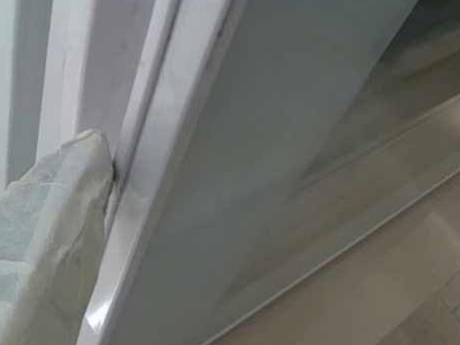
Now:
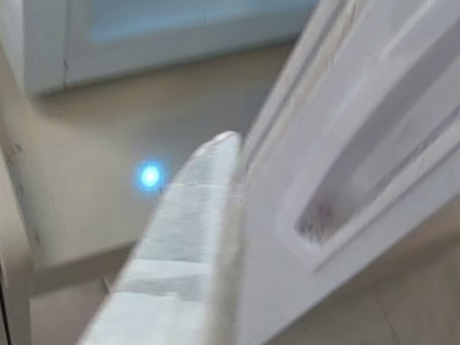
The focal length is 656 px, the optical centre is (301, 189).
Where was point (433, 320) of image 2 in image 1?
out of view
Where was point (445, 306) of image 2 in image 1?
out of view
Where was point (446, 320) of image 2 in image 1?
out of view
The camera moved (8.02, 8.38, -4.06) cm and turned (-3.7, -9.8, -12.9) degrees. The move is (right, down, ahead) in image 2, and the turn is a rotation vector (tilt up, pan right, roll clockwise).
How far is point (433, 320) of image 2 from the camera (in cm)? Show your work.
In image 1: out of view, so can't triangulate
Depth by eye ≈ 140.3 cm
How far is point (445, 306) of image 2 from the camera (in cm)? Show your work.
In image 1: out of view, so can't triangulate
Depth by eye ≈ 142.5 cm
